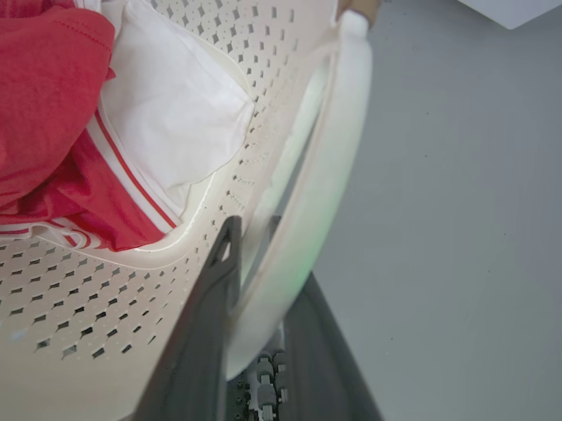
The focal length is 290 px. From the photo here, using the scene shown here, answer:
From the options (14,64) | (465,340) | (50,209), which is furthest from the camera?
(465,340)

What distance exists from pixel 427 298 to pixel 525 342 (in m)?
0.163

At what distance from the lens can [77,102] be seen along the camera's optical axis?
0.530ft

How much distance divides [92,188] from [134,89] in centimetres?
7.9

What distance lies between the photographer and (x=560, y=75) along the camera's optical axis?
1.443 feet

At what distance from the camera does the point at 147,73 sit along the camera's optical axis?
0.202 metres

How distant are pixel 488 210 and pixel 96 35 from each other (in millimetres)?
510

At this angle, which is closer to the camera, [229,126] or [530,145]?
[229,126]

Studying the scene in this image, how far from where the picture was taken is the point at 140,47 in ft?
0.652

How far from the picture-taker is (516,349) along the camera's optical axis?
431 mm

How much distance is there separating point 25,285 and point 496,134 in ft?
1.840

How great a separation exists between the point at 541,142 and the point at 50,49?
588 millimetres

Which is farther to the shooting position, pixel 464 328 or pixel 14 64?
pixel 464 328

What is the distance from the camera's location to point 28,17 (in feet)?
0.523

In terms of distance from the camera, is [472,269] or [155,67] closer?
[155,67]

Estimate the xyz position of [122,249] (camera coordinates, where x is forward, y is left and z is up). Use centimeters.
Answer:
(20.6, 12.0, -2.9)

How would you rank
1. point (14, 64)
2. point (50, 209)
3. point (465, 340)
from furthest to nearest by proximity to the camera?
point (465, 340)
point (50, 209)
point (14, 64)

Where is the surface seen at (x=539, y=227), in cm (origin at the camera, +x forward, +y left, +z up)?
(45.4, -37.5, -2.5)

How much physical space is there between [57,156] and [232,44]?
144mm

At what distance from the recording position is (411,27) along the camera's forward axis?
415 mm

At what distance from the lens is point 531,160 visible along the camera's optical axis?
44.7 cm

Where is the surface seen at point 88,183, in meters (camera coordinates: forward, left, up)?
(0.188, 0.135, 0.019)

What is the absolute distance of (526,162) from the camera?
0.447 metres
